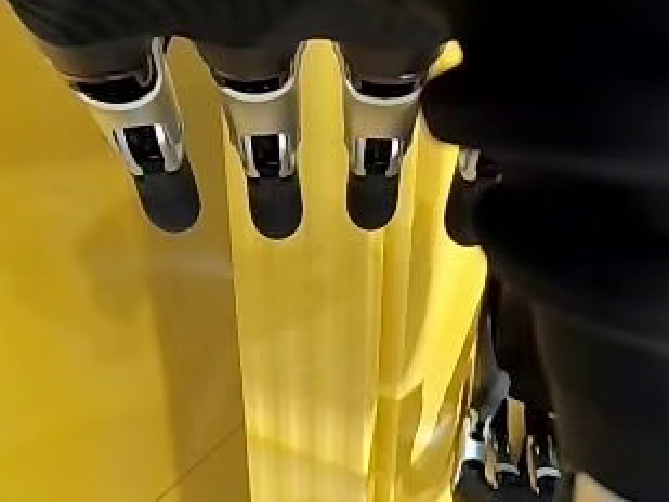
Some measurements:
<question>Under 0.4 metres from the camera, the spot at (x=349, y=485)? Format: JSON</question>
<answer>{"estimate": true}</answer>
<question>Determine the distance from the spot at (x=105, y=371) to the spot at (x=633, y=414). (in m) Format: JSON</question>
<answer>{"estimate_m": 0.454}</answer>
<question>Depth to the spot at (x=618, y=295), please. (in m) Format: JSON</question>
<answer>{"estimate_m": 0.059}</answer>
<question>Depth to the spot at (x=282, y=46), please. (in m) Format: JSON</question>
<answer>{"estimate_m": 0.085}</answer>
